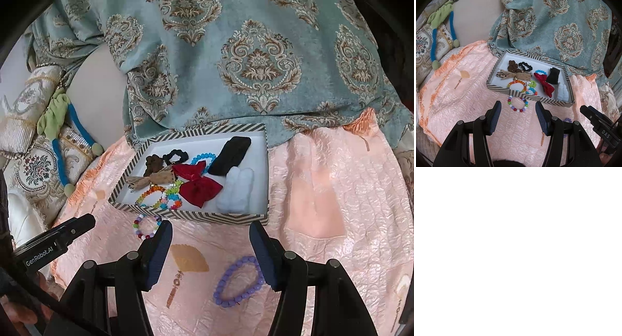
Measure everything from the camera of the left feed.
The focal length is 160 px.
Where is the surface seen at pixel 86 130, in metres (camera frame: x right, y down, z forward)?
(-0.674, -0.299, 0.658)

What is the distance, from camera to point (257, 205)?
0.788ft

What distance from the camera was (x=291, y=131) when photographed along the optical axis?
30.5 cm

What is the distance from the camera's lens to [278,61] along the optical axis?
0.273m

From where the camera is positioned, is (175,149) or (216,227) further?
(175,149)

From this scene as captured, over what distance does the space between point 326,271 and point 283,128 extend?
0.349 metres

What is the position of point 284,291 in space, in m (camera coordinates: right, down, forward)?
(0.032, 0.045, 0.050)

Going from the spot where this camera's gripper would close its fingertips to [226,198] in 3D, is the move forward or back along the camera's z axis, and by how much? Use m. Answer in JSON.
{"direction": "forward", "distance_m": 0.105}

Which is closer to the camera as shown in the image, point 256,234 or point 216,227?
point 256,234

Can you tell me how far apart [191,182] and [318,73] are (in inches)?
15.42

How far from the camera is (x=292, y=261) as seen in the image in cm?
6.5

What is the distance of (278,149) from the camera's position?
315 mm

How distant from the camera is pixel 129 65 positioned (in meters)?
0.335

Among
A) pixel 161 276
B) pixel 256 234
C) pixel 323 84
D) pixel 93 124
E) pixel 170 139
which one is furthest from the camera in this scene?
pixel 93 124

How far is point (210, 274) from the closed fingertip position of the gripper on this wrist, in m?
0.112

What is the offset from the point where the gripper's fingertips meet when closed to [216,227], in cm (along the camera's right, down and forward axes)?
(1.1, 3.3, 11.6)

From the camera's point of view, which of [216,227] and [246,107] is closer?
[216,227]

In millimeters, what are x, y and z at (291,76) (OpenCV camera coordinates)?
(201, -260, 282)

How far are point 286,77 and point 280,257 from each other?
397 millimetres

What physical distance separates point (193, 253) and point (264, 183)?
16.4cm

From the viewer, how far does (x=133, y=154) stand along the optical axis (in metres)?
0.491

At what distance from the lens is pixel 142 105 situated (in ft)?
1.373

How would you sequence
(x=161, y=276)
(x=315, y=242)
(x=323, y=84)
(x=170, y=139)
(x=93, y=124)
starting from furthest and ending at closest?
(x=93, y=124)
(x=170, y=139)
(x=323, y=84)
(x=161, y=276)
(x=315, y=242)

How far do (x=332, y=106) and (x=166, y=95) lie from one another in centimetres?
47.8

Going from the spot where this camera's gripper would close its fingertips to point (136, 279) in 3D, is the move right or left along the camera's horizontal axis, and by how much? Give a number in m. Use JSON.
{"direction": "left", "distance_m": 0.034}

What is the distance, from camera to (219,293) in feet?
0.562

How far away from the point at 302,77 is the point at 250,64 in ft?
0.429
